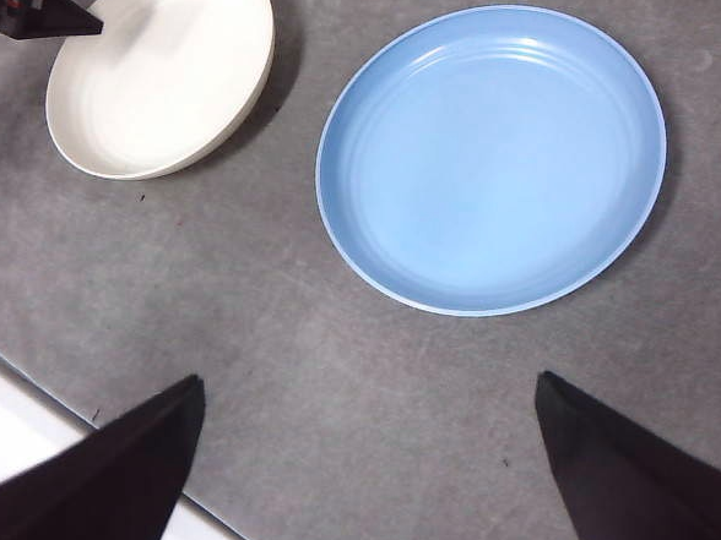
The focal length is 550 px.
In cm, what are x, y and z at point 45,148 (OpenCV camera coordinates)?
(-26.5, -10.2, 47.1)

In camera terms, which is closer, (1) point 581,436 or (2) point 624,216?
(1) point 581,436

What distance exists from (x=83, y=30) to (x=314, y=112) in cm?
20.9

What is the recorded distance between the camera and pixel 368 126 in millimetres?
369

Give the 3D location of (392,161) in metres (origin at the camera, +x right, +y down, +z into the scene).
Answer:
(0.021, -0.072, 0.360)

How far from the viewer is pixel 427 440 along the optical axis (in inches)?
12.04

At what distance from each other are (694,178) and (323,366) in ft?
0.780

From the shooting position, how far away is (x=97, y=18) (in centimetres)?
45.5

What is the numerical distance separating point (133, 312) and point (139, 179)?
9.8cm

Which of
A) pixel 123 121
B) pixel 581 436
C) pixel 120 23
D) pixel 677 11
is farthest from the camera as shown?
pixel 120 23

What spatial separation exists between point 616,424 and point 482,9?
1.052 ft

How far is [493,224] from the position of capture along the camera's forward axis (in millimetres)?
328

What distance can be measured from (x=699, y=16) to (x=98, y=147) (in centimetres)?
42.7

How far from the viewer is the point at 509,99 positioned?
348 millimetres

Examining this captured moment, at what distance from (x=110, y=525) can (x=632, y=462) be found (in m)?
0.081

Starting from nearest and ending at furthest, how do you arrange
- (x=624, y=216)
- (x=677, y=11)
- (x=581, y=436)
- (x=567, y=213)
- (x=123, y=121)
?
(x=581, y=436), (x=624, y=216), (x=567, y=213), (x=677, y=11), (x=123, y=121)

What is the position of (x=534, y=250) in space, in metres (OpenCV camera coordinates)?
(0.099, -0.011, 0.315)

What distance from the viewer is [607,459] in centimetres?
9.2

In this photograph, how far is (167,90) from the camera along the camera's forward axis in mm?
437

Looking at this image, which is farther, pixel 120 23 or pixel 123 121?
pixel 120 23

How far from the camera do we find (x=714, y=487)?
7.6cm

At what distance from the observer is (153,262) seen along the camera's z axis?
0.399 metres

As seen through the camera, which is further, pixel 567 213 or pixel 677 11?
pixel 677 11
